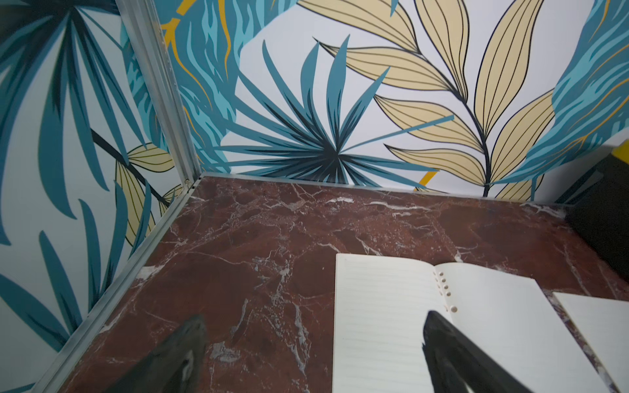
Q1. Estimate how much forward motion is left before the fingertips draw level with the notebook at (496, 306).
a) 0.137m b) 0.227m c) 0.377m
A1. a) 0.137m

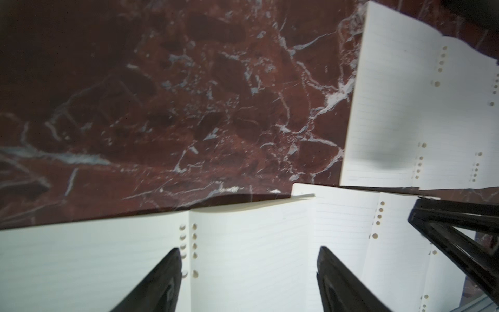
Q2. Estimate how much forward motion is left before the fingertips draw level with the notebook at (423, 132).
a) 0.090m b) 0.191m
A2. b) 0.191m

